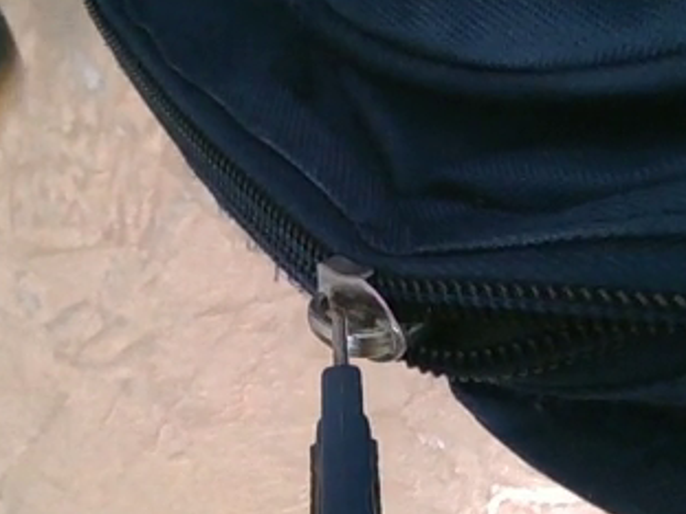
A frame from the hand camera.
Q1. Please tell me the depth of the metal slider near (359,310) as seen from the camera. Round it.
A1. 12cm

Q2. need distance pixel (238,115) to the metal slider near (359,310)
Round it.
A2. 4cm

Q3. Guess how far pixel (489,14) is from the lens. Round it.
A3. 11cm

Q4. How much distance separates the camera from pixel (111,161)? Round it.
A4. 25cm

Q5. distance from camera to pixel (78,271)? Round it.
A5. 26cm

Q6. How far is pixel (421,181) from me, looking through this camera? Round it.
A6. 13cm

